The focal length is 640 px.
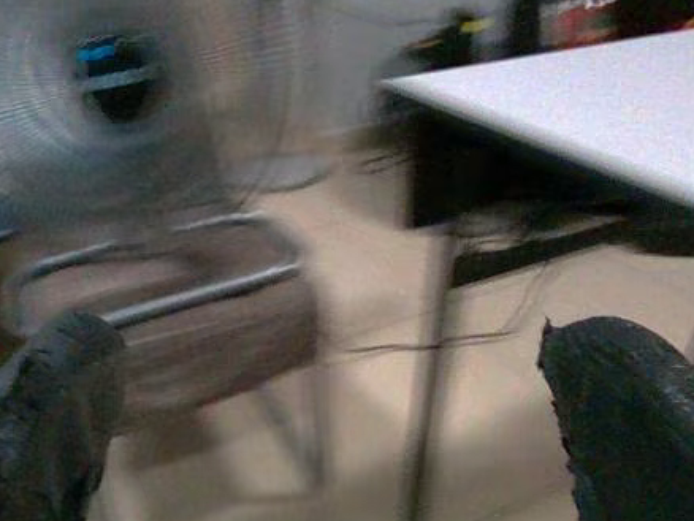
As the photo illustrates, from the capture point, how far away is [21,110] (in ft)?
2.256

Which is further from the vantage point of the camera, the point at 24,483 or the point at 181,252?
the point at 181,252

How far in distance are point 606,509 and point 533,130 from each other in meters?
0.489

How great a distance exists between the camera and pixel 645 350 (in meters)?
0.083

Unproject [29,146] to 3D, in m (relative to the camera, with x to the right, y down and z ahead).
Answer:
(-0.364, -0.131, 0.710)

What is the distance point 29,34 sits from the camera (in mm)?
661

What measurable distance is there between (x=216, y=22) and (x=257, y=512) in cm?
68.5

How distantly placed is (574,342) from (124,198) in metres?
0.757

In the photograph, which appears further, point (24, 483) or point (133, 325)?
point (133, 325)

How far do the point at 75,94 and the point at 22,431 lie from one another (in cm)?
70.1

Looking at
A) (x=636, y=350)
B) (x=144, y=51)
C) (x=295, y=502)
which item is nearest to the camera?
(x=636, y=350)

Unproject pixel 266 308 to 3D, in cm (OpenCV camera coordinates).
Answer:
(-10.1, 6.0, 79.6)

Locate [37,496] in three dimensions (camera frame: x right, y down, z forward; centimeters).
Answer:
(-3.4, 2.6, 6.6)

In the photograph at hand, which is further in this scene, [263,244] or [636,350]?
[263,244]

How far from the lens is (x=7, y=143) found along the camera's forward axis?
0.709 metres

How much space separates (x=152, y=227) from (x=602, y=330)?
800 millimetres

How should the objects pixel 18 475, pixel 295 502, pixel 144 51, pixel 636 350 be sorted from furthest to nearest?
pixel 295 502, pixel 144 51, pixel 636 350, pixel 18 475

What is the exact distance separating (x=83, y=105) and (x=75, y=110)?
0.011m

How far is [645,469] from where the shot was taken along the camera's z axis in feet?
0.251

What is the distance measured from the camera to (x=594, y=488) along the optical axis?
0.290ft

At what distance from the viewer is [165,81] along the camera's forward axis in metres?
0.710

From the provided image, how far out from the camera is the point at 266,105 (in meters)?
0.781

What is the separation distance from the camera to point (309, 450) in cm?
103.6
